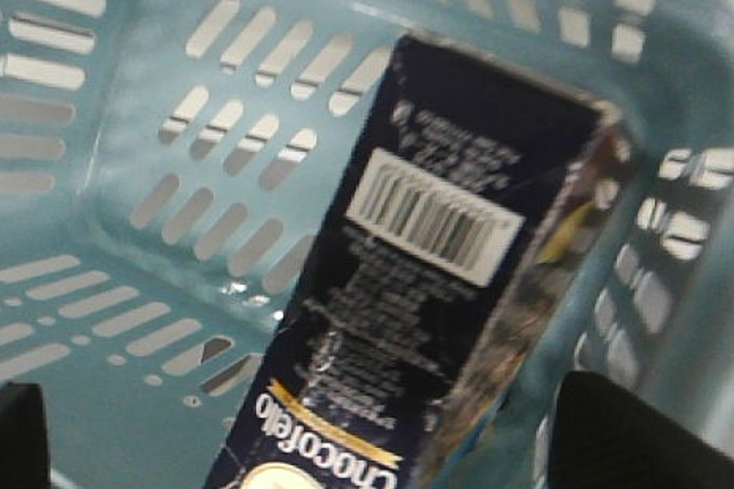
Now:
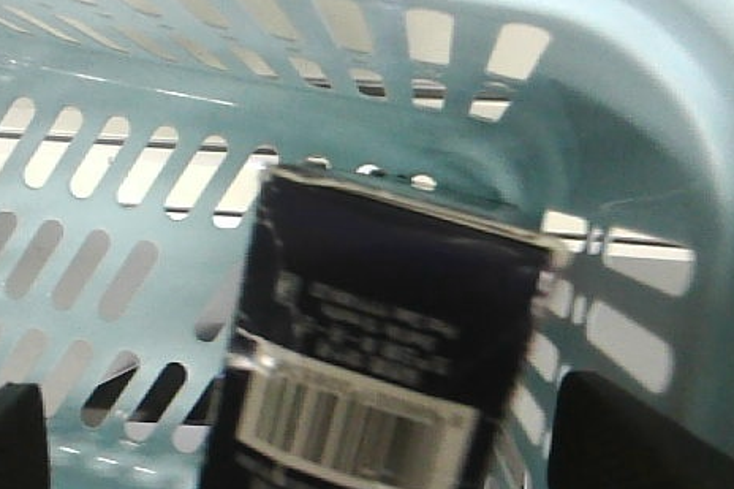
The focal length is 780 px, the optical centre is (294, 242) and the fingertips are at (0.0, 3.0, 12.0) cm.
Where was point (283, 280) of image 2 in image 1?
[400, 106]
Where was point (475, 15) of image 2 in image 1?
out of view
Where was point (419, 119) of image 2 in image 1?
[569, 55]
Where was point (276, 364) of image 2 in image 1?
[383, 165]
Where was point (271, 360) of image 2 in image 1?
[380, 162]
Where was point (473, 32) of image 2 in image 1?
out of view
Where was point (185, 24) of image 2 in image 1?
out of view
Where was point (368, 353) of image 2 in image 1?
[451, 165]
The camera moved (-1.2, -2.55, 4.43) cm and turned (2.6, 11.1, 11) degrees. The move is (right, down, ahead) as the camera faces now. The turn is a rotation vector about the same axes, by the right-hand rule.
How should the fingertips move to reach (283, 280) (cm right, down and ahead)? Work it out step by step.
Same point in image 1: (400, 106)
Lens distortion: small
Without the rotation = (400, 106) rotated by (-2.6, -11.1, -11) degrees = (225, 140)
Disparity in y = 140 - 280 = -140 px
Pixels from centre = 140 - 242 = -102 px
Depth = (focal length · move down - pixels from centre · move ahead) / disparity = (780 · (-2.55) - (-102) · 4.43) / (-140) = (-1989 - (-451.86)) / (-140) = -1537.14 / (-140) = 11.0 cm
Right of the camera = (x - centre x) · depth / focal length = (283 - 294) · 11.0 / 780 = -0.2 cm
Down from the camera = (y - centre y) · depth / focal length = (280 - 242) · 11.0 / 780 = 0.5 cm
Offset = (right, down, depth) - fingertips = (-0.2, 0.5, 11.0) - (0.0, 3.0, 12.0) = (-0.2, -2.5, -1.0) cm
Would the fingertips close on that exact spot? no
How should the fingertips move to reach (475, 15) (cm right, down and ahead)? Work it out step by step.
Same point in image 1: out of view, so can't triangulate
Estimated depth ≈ 12.5 cm
Right of the camera = (x - centre x) · depth / focal length = (475 - 294) · 12.5 / 780 = 2.9 cm
Down from the camera = (y - centre y) · depth / focal length = (15 - 242) · 12.5 / 780 = -3.6 cm
Offset = (right, down, depth) - fingertips = (2.9, -3.6, 12.5) - (0.0, 3.0, 12.0) = (2.9, -6.6, 0.5) cm
Would the fingertips close on that exact spot? no
